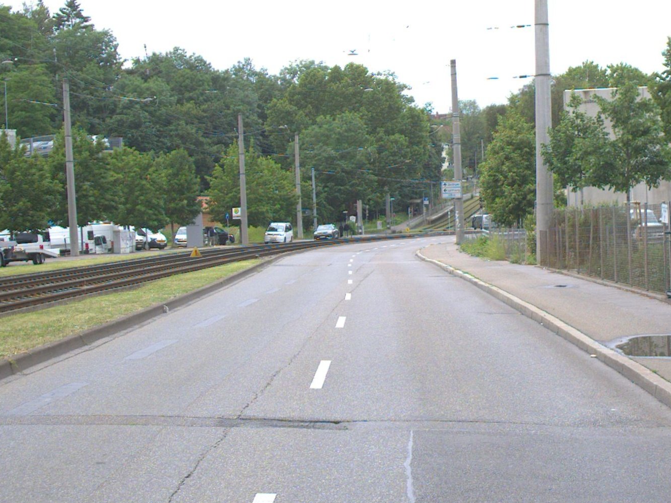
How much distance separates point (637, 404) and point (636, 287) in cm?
1900

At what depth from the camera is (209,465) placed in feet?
36.4

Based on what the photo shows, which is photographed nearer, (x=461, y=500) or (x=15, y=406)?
(x=461, y=500)

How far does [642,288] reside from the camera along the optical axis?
33337mm

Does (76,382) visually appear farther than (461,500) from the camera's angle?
Yes

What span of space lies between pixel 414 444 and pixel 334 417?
67.9 inches

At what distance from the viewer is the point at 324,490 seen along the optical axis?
10215 millimetres

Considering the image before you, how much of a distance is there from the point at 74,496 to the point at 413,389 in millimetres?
6510

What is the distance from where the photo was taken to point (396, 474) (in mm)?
10684

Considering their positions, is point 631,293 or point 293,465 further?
point 631,293

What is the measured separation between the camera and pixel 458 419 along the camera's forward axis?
13546 millimetres

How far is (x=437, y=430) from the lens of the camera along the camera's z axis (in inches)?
517

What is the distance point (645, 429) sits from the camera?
44.2 ft

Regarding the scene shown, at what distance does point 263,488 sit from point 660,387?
660cm

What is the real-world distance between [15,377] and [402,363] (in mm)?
4400

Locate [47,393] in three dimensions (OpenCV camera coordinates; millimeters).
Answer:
(-2592, 1269, 15644)

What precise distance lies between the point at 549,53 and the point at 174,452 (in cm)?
4595

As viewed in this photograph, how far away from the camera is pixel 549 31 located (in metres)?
56.2

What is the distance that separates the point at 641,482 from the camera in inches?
416

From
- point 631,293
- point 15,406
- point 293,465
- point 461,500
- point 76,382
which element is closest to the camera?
point 461,500

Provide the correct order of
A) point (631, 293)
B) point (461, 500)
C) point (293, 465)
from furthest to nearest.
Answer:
1. point (631, 293)
2. point (293, 465)
3. point (461, 500)

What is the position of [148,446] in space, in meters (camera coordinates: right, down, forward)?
(-1.28, 1.33, 11.92)

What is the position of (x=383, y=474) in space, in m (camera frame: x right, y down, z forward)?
(0.30, 1.37, 10.72)
